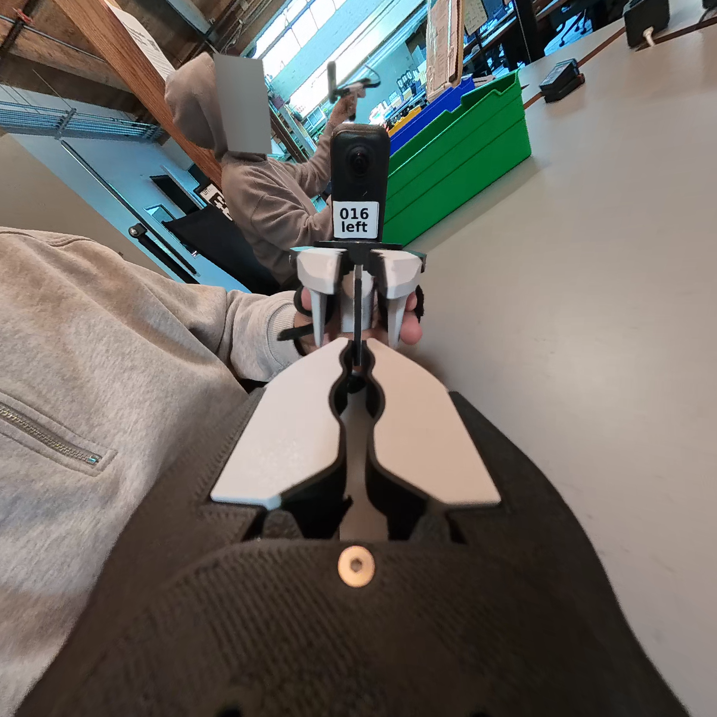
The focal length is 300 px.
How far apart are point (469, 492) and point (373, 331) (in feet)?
0.569

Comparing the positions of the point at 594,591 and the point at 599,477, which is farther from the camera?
the point at 599,477

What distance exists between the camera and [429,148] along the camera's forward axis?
0.411 metres

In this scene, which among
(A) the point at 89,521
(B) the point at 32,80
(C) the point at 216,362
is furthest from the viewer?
(B) the point at 32,80

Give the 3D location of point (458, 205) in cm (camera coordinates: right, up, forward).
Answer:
(15.5, 23.7, 46.6)

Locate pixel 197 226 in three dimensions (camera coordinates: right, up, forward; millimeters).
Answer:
(-621, 509, 1160)

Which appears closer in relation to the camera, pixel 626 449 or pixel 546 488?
pixel 546 488

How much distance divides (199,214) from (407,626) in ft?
4.915

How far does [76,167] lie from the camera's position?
3369mm

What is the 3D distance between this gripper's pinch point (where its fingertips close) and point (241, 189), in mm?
995

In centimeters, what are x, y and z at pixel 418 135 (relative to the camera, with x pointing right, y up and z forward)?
(11.4, 42.3, 57.0)

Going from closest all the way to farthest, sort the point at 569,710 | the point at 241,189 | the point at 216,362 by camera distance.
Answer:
the point at 569,710 → the point at 216,362 → the point at 241,189

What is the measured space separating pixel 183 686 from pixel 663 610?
145 mm

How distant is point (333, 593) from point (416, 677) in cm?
1.5

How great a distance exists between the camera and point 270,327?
0.345 metres

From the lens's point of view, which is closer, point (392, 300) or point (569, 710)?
point (569, 710)

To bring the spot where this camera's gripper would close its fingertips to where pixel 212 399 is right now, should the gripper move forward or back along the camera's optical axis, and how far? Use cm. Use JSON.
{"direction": "forward", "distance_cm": 18.1}

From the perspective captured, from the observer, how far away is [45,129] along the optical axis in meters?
3.226

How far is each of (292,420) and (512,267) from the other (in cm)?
27.4

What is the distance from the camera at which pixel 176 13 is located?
157.84 inches

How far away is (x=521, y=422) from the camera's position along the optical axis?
0.175m

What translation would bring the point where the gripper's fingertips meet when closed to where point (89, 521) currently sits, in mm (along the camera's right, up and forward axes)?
(-172, -111, 47)

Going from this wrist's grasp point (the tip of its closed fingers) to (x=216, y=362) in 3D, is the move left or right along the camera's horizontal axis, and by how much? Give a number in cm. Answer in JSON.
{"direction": "left", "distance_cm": 17.4}

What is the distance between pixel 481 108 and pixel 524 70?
84.5 cm

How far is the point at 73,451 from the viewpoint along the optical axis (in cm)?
21.0

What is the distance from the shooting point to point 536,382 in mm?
186

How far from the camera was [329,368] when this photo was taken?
0.106m
